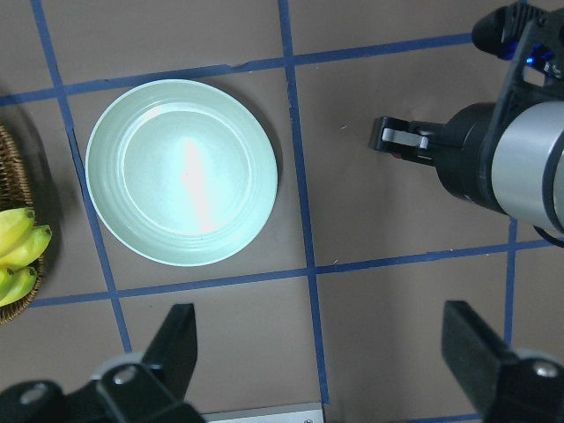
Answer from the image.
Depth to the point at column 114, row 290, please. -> 49.2 cm
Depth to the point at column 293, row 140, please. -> 44.4 cm
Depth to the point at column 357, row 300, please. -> 50.3 cm
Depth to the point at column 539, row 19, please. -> 24.5 cm
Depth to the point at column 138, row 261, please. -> 48.1 cm
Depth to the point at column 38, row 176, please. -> 45.0 cm
